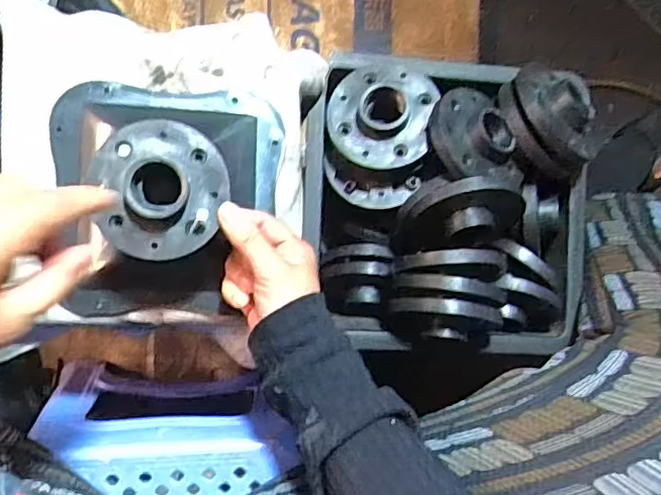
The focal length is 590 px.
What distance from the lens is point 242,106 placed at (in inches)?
19.72

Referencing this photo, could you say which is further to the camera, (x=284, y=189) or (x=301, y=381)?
(x=284, y=189)

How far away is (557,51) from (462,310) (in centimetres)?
55.5

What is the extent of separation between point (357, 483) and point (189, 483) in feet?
0.616

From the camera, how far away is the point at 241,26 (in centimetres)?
52.3

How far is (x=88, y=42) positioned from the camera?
0.487m

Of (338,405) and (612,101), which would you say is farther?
(612,101)

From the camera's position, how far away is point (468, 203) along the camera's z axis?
486mm

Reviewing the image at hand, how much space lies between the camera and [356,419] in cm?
38.9

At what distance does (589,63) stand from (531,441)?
2.118 ft

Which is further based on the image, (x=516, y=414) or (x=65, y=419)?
(x=65, y=419)

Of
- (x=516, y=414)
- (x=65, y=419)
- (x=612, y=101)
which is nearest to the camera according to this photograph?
(x=516, y=414)

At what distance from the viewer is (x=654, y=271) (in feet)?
1.706

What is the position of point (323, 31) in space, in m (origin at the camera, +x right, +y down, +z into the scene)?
(-0.009, -0.280, 0.770)

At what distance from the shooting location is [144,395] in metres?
0.692

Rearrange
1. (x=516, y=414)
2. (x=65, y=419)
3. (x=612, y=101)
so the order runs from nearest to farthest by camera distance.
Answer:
(x=516, y=414) < (x=65, y=419) < (x=612, y=101)

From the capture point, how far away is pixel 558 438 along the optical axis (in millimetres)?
410

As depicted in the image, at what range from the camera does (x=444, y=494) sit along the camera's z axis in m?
0.367

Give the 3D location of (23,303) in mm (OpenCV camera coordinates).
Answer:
(-140, 26, 270)

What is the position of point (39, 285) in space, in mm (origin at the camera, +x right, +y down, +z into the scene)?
(-136, 18, 279)

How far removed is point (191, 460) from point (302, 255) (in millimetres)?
205

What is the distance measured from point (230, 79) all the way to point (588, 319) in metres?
0.375

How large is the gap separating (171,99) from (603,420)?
0.408 meters
